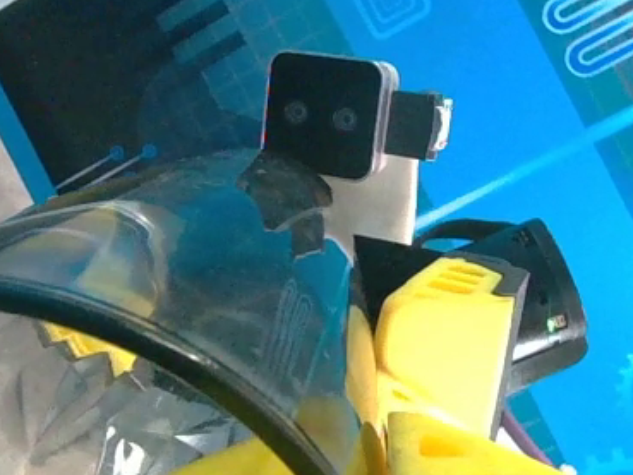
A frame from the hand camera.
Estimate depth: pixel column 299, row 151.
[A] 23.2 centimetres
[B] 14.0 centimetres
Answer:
A
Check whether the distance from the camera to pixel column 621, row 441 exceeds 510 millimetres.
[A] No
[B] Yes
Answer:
B
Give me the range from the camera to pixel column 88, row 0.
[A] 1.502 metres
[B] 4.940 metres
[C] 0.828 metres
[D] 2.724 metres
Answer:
C
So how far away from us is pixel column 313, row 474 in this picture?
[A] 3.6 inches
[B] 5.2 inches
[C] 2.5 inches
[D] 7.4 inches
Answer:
C
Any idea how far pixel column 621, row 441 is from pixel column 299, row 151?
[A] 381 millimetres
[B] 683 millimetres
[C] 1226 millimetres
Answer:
B
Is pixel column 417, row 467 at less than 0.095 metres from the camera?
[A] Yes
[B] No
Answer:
A
